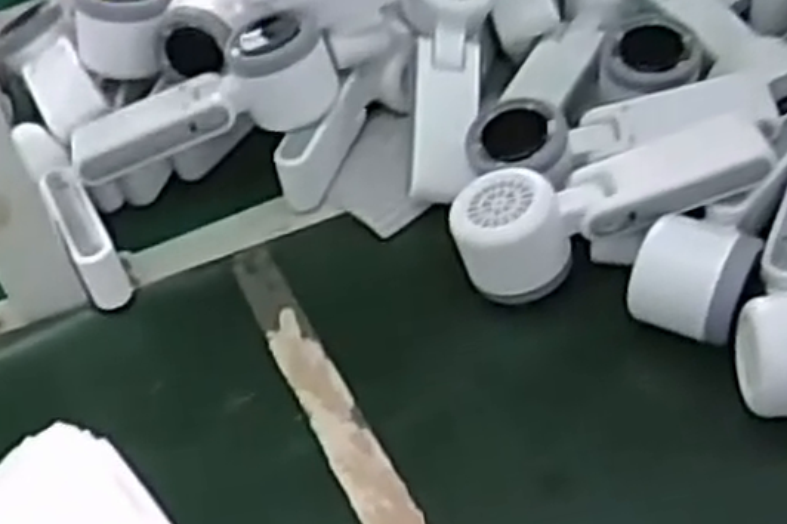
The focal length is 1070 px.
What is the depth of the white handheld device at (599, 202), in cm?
57.8
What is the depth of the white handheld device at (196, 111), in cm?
64.6
